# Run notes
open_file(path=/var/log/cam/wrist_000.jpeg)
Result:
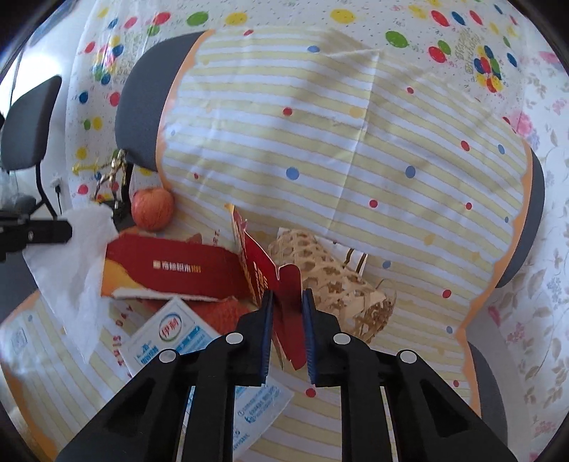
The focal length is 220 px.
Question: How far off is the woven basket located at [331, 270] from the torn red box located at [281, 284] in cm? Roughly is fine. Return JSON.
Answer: {"result_cm": 8}

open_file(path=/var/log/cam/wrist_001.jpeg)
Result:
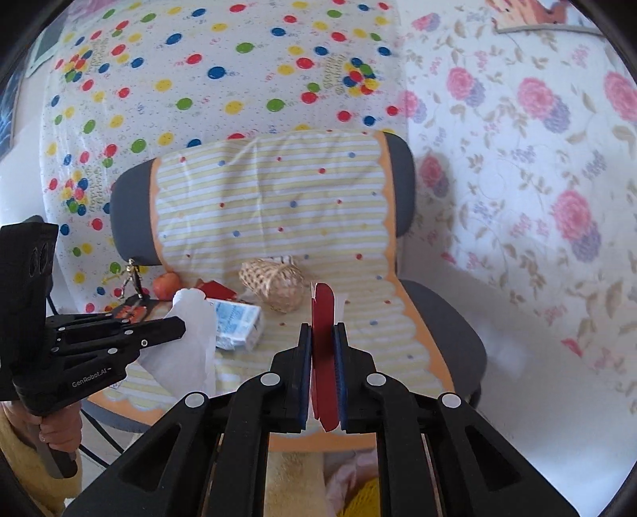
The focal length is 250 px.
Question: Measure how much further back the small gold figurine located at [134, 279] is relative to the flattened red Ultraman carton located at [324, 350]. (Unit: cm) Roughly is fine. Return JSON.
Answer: {"result_cm": 40}

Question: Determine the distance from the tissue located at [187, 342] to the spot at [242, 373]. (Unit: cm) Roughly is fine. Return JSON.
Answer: {"result_cm": 17}

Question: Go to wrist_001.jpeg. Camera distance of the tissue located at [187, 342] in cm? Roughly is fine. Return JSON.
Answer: {"result_cm": 17}

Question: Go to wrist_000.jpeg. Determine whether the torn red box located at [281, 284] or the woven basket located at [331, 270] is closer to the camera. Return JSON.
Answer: {"result": "torn red box"}

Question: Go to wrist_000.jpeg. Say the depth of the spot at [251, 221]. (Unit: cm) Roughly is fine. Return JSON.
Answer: {"result_cm": 28}

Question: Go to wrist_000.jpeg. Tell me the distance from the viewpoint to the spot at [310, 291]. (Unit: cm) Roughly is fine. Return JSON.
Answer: {"result_cm": 12}

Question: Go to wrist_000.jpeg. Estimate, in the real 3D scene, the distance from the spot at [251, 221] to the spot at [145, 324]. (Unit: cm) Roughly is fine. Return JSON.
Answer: {"result_cm": 19}

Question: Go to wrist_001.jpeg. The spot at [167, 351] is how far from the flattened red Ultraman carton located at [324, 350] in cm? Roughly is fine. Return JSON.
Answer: {"result_cm": 13}

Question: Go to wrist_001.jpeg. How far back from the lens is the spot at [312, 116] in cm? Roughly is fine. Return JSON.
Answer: {"result_cm": 64}

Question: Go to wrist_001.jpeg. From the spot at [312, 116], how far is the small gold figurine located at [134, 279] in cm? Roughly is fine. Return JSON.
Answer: {"result_cm": 69}

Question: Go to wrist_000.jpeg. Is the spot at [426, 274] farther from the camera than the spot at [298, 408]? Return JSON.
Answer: {"result": true}

